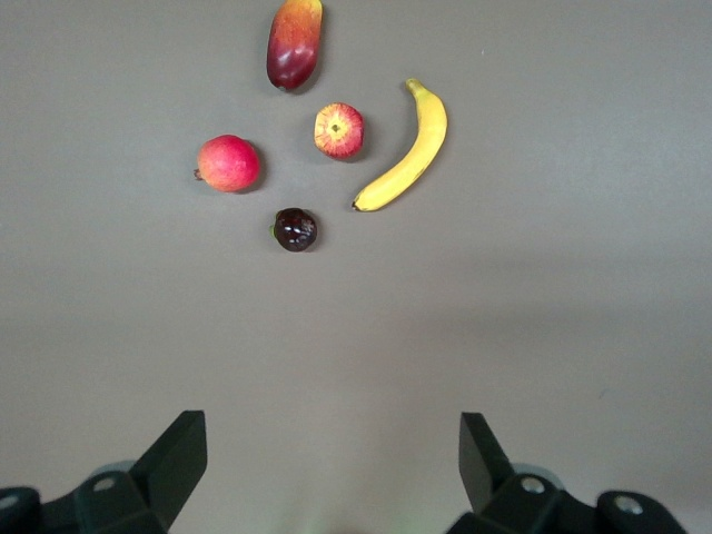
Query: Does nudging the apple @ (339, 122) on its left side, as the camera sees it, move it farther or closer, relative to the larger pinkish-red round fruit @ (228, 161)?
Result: farther
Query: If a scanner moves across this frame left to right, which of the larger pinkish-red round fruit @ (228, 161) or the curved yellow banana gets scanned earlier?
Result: the larger pinkish-red round fruit
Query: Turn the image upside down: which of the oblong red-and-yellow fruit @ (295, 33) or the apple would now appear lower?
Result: the oblong red-and-yellow fruit
